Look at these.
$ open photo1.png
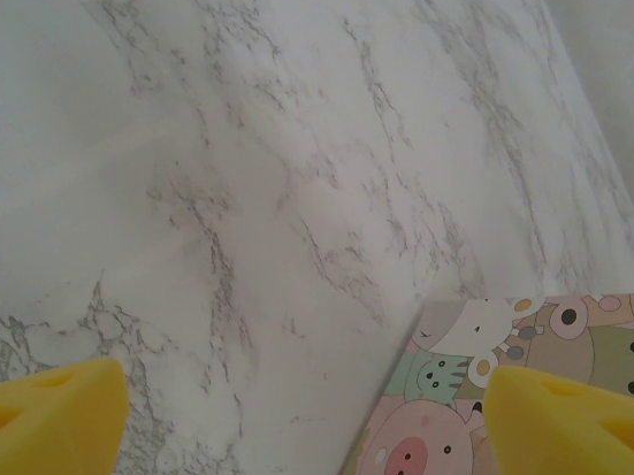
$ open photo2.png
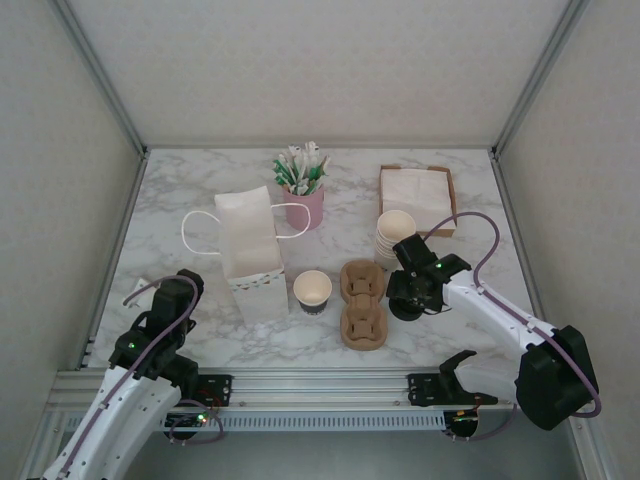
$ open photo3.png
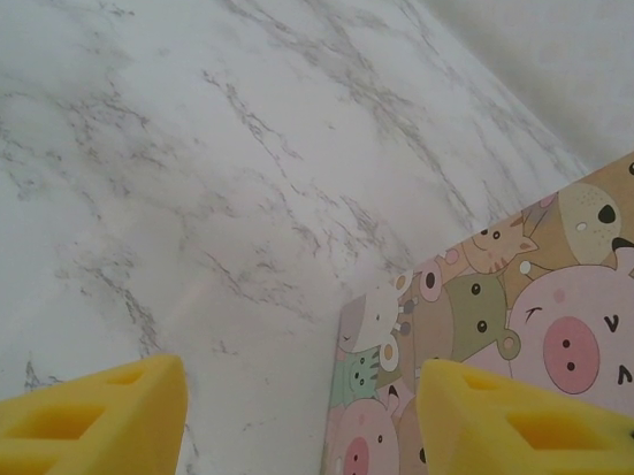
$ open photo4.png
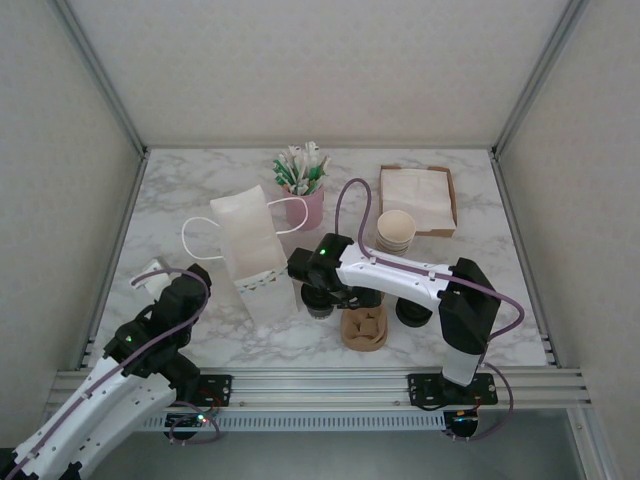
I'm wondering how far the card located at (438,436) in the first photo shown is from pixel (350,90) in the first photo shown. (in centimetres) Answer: 20.7 cm.
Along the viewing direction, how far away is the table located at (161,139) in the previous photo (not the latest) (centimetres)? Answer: 29.1 cm.
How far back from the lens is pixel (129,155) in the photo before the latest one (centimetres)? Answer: 27.5 cm.
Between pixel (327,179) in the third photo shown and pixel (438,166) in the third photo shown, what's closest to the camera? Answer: Pixel (327,179) in the third photo shown.
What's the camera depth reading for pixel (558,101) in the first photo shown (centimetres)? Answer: 48.1 cm.
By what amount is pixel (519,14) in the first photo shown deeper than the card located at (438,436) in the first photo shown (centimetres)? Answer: 24.4 cm.
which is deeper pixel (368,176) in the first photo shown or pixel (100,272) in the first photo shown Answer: Pixel (368,176) in the first photo shown.
